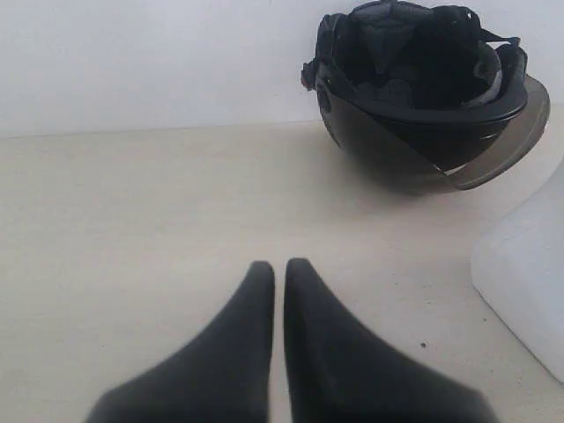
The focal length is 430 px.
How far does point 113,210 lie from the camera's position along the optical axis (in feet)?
1.596

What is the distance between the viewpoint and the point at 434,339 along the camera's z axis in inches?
13.13

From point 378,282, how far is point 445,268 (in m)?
0.067

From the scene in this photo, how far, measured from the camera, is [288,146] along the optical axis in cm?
61.5

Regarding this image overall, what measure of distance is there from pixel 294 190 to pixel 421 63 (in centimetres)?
25.1

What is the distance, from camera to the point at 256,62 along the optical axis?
2.085 ft

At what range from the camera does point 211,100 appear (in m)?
0.666

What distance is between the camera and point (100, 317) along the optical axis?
0.355 meters

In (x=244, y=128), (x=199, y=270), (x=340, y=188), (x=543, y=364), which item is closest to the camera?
(x=543, y=364)

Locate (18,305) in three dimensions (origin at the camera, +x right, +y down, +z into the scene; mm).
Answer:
(-220, 96, 367)

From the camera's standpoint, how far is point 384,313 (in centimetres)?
35.6

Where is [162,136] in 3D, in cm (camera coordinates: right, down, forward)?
(-17.7, -8.3, 64.9)

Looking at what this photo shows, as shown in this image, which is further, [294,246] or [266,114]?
[266,114]

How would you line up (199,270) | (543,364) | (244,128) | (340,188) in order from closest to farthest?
(543,364) < (199,270) < (340,188) < (244,128)

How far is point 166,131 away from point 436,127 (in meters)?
0.415

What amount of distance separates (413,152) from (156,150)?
362 millimetres

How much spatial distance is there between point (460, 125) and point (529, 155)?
0.256 meters

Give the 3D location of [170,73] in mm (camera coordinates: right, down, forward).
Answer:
(-161, -172, 635)

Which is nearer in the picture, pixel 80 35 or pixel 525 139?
pixel 525 139

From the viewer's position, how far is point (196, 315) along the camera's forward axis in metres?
0.355

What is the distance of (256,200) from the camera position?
1.637 ft

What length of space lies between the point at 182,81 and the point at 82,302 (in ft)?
1.237

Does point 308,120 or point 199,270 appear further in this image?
point 308,120
